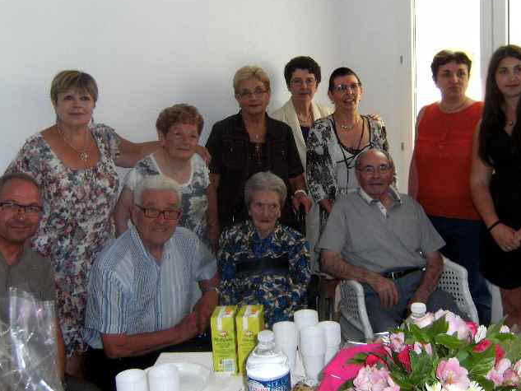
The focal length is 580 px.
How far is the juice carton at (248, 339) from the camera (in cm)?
167.0
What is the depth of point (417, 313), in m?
1.53
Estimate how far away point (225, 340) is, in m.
1.68
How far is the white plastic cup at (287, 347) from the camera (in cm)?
161.3
